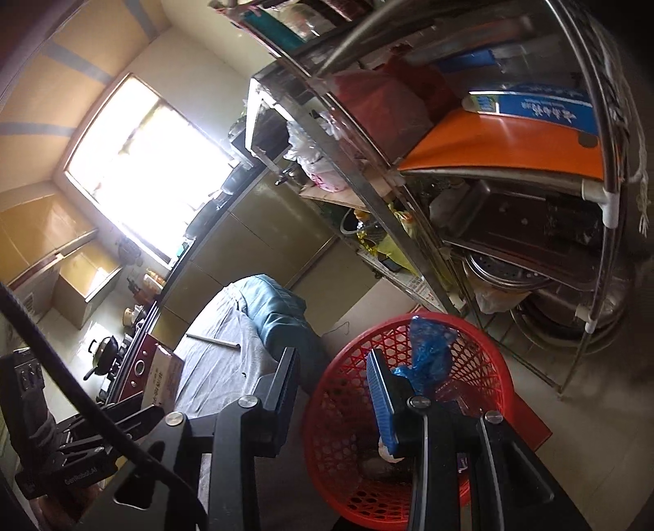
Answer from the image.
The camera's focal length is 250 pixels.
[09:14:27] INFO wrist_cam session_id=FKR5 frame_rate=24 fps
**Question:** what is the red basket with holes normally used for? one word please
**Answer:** storage

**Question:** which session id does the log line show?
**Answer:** session id FKR5

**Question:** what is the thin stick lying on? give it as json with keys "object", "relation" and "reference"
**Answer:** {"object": "thin stick", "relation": "on", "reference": "grey cloth"}

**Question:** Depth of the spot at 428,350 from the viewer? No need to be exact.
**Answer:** It's 268 millimeters away.

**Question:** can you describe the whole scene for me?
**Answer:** it's a tilted, wide-angle view of a kitchen with a bright window and a counter along the left. a metal rack loaded with trays, bags and boxes stands on the right, with a red plastic basket on the floor near it. black gripper parts reach in from the bottom, and a surface draped in grey and blue cloth sits in the middle.

